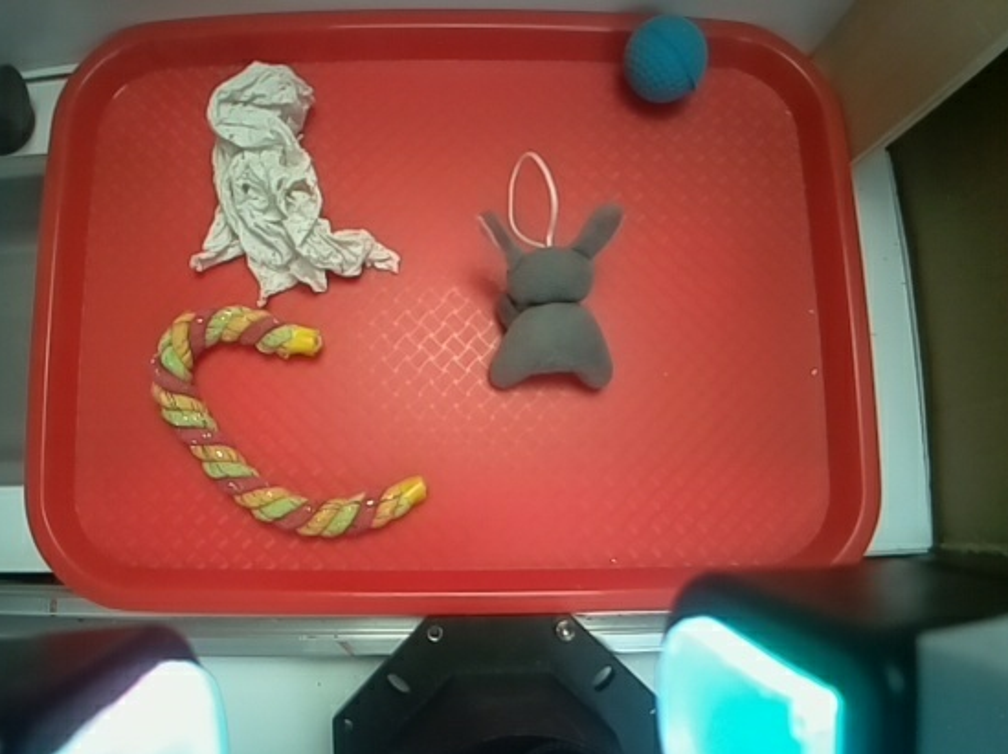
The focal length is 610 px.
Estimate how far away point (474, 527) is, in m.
0.294
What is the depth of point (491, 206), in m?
0.307
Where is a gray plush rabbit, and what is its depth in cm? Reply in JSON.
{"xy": [551, 312], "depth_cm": 26.9}
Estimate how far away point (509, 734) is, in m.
0.209
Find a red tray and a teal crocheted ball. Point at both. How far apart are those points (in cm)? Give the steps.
Red tray: pixel (753, 477), depth: about 29.8 cm
Teal crocheted ball: pixel (665, 55), depth: about 28.6 cm
Difference in the image plane: about 21.3 cm
Depth difference = 29.8 - 28.6 = 1.2 cm
Straight-line distance = sqrt(difference in the image plane^2 + depth difference^2) = sqrt(21.3^2 + 1.2^2) = 21.3 cm
